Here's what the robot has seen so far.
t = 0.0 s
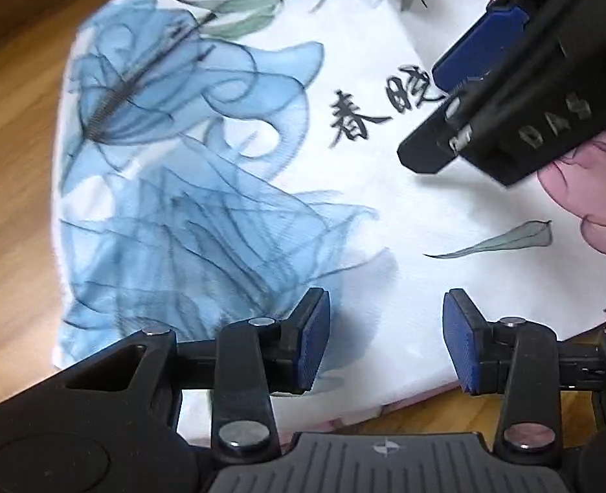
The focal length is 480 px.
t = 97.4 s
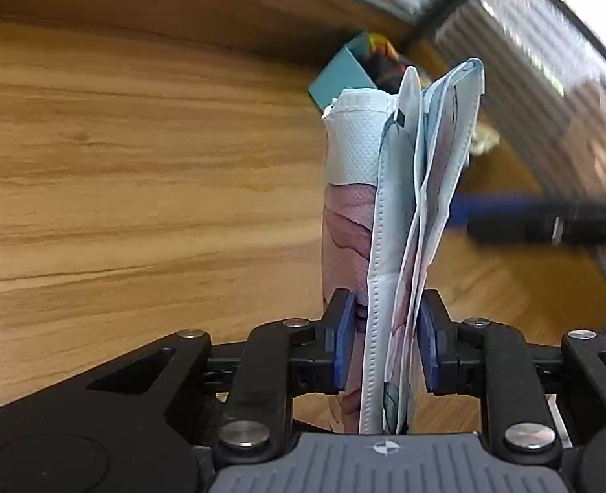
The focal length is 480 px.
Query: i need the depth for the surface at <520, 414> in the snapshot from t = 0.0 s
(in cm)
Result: 6 centimeters.
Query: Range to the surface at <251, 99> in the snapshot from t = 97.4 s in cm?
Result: 57 centimeters.
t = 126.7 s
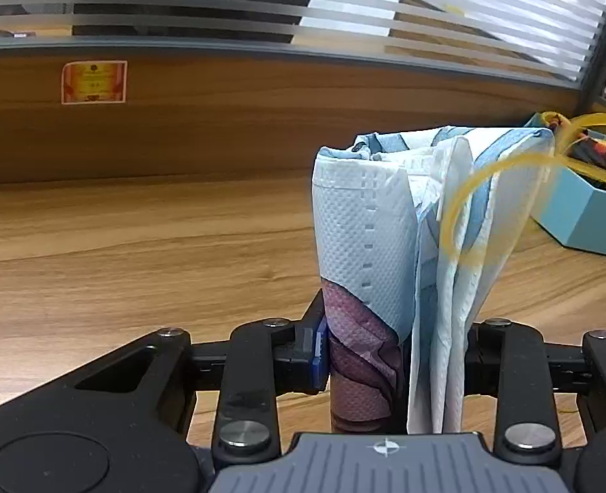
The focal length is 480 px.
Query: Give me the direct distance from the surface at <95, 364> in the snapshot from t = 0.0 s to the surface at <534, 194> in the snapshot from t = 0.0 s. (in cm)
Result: 18 centimeters.
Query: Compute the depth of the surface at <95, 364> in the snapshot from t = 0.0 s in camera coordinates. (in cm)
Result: 9 centimeters.
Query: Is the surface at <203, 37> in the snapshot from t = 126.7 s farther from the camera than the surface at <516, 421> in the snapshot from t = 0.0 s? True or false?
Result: True.
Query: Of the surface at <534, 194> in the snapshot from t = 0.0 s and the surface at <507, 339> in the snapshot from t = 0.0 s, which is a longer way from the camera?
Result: The surface at <534, 194> in the snapshot from t = 0.0 s.
